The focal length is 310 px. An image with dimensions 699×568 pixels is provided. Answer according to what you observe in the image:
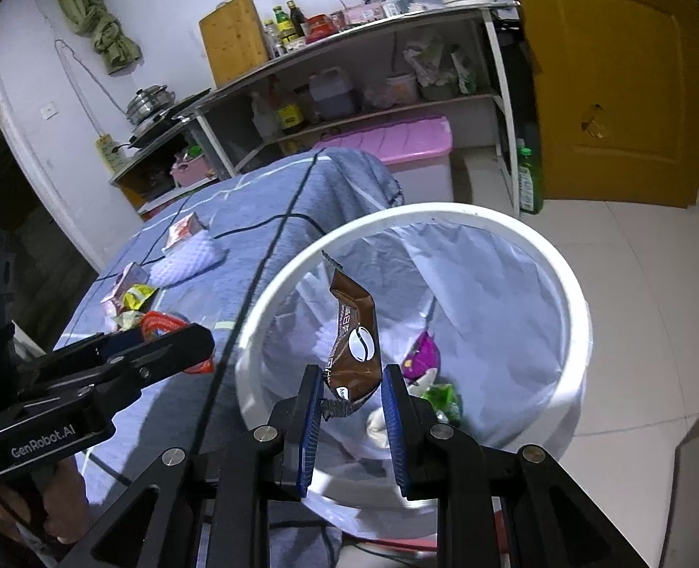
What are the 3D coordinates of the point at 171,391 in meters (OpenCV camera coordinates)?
(-0.148, 0.087, 0.212)

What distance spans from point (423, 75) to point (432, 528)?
3.822ft

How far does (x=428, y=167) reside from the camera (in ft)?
2.732

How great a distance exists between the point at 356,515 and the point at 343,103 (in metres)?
1.241

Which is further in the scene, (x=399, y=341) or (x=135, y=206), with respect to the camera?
(x=135, y=206)

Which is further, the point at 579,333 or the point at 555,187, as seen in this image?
the point at 555,187

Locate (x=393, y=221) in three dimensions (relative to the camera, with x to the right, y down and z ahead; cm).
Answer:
(4.0, -5.8, 27.9)

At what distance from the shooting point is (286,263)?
11.67 inches

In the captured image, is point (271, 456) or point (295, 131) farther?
point (295, 131)

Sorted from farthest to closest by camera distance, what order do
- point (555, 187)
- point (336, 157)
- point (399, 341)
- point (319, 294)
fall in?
1. point (555, 187)
2. point (336, 157)
3. point (399, 341)
4. point (319, 294)

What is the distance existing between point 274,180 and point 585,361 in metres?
0.447

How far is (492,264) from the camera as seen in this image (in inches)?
9.61

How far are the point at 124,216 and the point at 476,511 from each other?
1769mm

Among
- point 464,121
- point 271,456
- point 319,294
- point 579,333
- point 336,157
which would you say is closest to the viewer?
point 271,456

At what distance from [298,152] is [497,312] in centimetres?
128.8

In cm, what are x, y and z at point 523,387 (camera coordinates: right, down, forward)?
(12.5, 7.3, 18.5)

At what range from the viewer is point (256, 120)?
1143 millimetres

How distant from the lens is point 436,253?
0.927 feet

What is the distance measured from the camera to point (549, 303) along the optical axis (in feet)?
0.581

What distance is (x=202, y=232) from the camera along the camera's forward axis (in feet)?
1.000

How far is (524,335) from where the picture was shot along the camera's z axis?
0.676 ft

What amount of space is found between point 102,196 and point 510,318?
1734mm

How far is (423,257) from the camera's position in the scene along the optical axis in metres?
0.288
